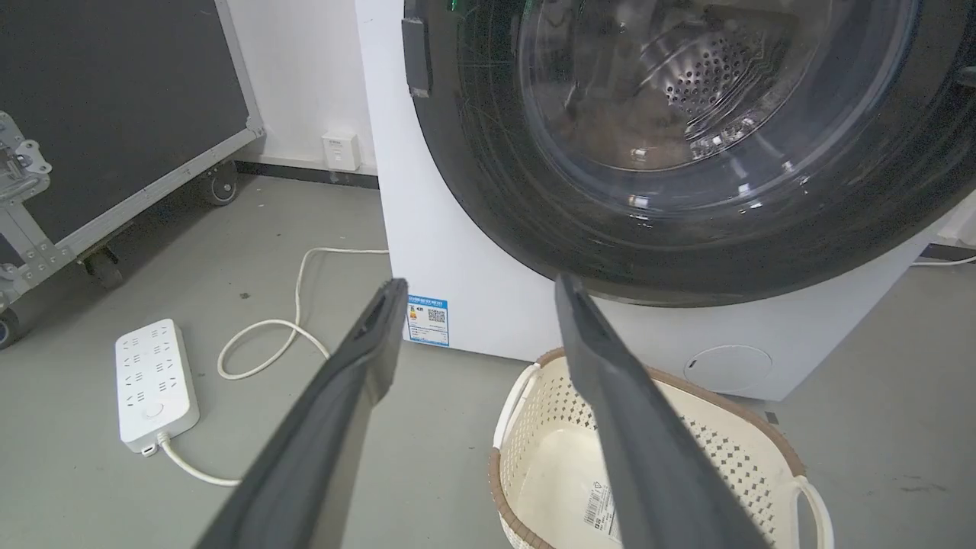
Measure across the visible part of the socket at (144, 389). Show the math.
Real size: about 11.1 cm
Opposite edges: (117, 395), (191, 380)
Size in the image = sqrt((191 - 117)^2 + (395 - 380)^2) = 76 px
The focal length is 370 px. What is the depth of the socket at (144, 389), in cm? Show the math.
Depth = focal length * real size / size in the image = 370 * 11.1 / 76 = 54.0 cm
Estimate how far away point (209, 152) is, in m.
0.910
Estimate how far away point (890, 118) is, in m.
0.281
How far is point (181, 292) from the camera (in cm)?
77.2
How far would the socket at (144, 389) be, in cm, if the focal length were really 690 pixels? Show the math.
Depth = focal length * real size / size in the image = 690 * 11.1 / 76 = 100.8 cm
